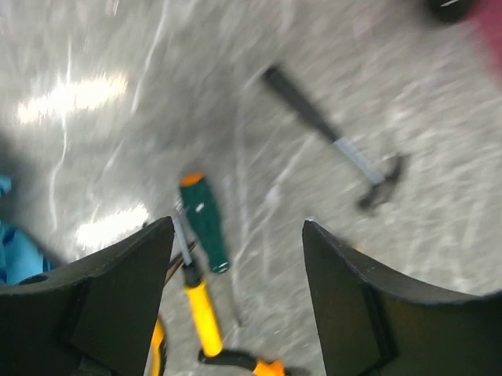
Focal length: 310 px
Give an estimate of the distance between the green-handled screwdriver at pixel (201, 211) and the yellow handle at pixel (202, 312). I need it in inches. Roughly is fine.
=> ~4 in.
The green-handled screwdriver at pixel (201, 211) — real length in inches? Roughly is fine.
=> ~3 in.
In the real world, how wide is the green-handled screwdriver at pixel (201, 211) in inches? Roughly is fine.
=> ~1 in.
